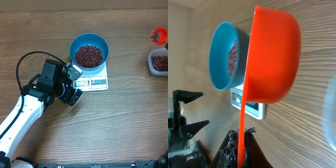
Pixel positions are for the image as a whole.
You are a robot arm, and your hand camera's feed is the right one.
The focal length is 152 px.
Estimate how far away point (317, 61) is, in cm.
27.5
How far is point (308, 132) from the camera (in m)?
0.28
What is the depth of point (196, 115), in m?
0.87
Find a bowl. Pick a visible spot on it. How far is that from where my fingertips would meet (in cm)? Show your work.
Where the fingertips would meet: pixel (243, 138), depth: about 9.5 cm
Bowl: pixel (222, 56), depth: about 45.2 cm
Ahead = object depth - fingertip depth = 45.2 - 9.5 = 35.7 cm
Right of the fingertips: about -6.2 cm
Down from the fingertips: about -11.6 cm
Straight-line distance = sqrt(ahead^2 + right^2 + down^2) = sqrt(35.7^2 + (-6.2)^2 + (-11.6)^2) = 38.0 cm
